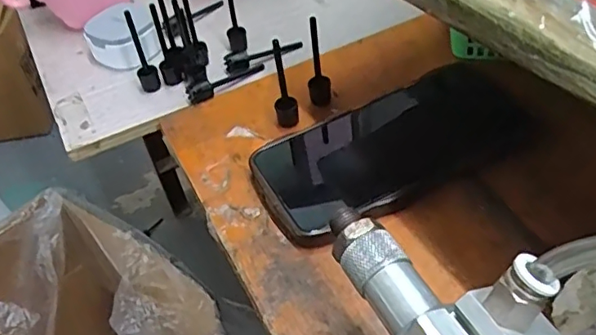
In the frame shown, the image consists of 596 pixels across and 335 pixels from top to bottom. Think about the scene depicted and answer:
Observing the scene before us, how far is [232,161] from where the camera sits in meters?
0.364

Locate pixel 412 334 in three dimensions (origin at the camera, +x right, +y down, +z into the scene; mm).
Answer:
(35, 51, 176)

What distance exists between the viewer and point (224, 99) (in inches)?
16.14

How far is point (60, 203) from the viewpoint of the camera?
28.41 inches

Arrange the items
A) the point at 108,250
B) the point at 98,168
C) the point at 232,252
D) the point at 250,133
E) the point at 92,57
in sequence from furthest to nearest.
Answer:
the point at 98,168
the point at 108,250
the point at 92,57
the point at 250,133
the point at 232,252

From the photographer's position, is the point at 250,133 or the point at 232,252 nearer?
the point at 232,252

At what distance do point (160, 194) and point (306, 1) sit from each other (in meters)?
0.919

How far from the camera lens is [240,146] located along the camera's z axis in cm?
37.6

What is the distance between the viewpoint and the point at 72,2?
0.517 m

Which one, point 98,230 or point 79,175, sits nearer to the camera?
point 98,230

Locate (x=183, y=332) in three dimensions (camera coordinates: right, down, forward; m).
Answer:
(-0.123, 0.177, 0.621)

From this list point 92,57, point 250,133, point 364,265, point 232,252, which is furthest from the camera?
point 92,57

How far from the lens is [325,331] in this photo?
0.279m

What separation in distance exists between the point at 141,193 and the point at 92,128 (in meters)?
0.953

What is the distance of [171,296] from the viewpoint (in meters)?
0.646

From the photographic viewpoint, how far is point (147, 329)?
0.639 meters

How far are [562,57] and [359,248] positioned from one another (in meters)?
0.098

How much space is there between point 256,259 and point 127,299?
40.1cm

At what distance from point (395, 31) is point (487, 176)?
0.519ft

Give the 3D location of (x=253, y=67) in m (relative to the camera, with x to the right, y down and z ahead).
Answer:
(-0.033, -0.075, 0.433)

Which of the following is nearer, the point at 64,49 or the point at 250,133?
the point at 250,133

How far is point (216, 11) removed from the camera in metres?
0.484

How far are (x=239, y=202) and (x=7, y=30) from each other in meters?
1.107
